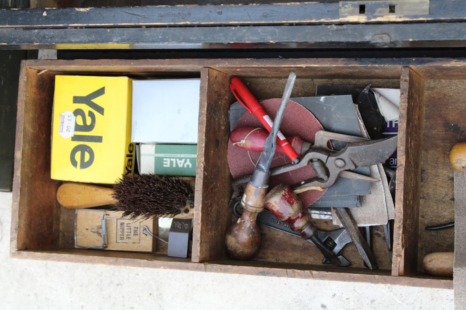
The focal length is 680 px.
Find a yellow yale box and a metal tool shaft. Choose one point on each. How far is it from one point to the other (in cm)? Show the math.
Yellow yale box: at (92, 129), depth ≈ 87.2 cm
Metal tool shaft: at (276, 127), depth ≈ 76.3 cm
Gap across the image ≈ 22.9 cm
Depth gap = 87.2 − 76.3 = 10.9 cm
Total distance = √(gap across the image² + depth gap²) = √(22.9² + 10.9²) = 25.4 cm
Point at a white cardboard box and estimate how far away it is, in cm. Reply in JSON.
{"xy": [165, 111], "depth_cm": 86.2}
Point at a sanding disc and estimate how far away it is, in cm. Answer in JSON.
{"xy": [288, 128], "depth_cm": 83.3}
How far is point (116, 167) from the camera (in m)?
0.865
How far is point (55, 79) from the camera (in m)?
0.889
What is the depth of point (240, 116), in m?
0.855
